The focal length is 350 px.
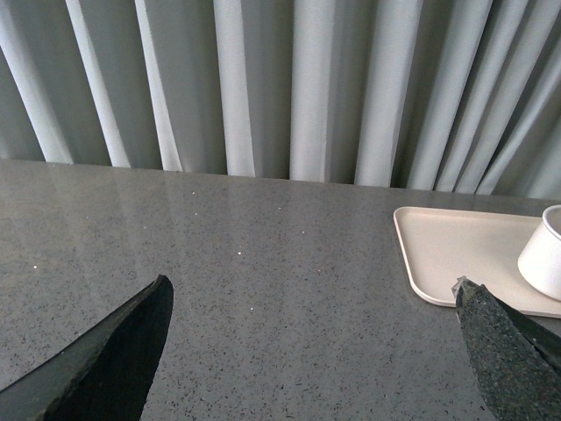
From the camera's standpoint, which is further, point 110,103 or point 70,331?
point 110,103

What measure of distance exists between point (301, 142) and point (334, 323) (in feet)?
1.22

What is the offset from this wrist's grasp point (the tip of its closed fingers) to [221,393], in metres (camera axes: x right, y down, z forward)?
(-0.062, 0.141, 0.217)

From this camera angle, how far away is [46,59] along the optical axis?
0.64 meters

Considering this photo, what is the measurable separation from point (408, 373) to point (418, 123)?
1.460 feet

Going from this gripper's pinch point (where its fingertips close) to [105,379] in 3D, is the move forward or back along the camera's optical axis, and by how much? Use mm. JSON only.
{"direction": "back", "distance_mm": 33}

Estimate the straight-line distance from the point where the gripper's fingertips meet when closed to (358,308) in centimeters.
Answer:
33.2

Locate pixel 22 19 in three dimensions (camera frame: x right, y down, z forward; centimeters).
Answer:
(-43.9, -33.4, 59.3)

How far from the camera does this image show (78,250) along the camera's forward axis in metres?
0.49

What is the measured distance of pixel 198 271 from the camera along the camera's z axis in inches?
18.13

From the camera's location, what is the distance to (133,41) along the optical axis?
2.005 ft

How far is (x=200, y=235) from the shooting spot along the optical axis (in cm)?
53.0

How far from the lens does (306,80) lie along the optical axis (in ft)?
1.92

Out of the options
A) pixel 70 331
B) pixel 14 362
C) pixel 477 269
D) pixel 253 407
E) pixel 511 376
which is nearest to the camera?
pixel 511 376

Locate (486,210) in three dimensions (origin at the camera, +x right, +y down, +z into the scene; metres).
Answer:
(0.365, -0.010, 0.615)

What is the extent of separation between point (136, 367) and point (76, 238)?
1.695 ft

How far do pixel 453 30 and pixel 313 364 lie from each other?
50.5 centimetres

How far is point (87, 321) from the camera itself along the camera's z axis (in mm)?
386

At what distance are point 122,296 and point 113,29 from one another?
1.515ft

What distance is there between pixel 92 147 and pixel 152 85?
255 mm

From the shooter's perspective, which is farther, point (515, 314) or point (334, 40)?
point (334, 40)

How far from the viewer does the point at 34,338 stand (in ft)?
1.20

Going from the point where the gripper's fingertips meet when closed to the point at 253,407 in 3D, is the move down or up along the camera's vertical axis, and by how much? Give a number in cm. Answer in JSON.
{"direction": "down", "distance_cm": 14.9}

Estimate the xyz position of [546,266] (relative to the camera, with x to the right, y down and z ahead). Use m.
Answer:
(0.315, 0.059, 0.409)

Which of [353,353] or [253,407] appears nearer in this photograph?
[253,407]

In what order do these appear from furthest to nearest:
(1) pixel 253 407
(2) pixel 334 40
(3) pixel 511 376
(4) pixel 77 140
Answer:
(4) pixel 77 140
(2) pixel 334 40
(1) pixel 253 407
(3) pixel 511 376

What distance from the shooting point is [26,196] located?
2.062ft
